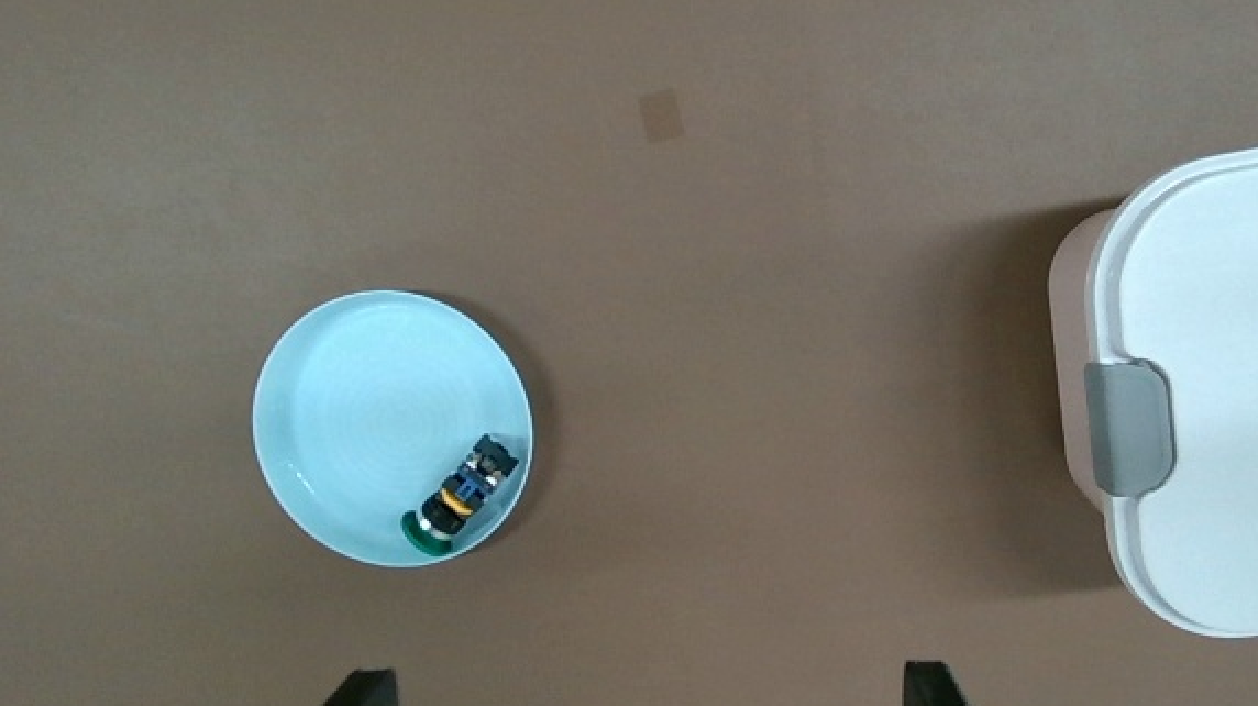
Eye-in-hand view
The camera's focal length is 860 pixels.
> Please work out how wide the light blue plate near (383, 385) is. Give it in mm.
About 186 mm.
